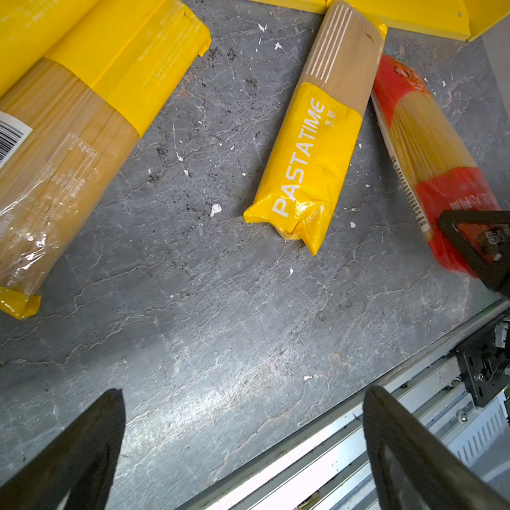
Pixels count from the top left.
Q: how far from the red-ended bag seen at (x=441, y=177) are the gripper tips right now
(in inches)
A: 12.2 in
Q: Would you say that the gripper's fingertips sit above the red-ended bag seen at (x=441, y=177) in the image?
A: no
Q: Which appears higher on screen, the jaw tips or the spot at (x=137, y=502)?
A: the jaw tips
